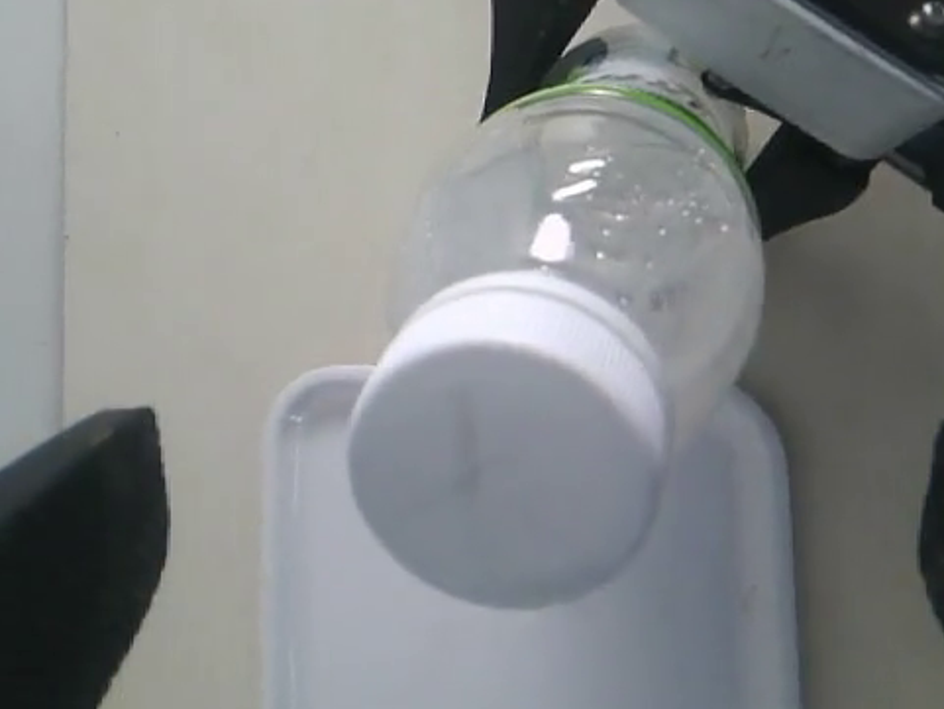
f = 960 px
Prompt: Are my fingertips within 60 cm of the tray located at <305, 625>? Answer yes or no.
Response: yes

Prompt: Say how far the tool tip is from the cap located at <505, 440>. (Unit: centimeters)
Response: ~1.3 cm

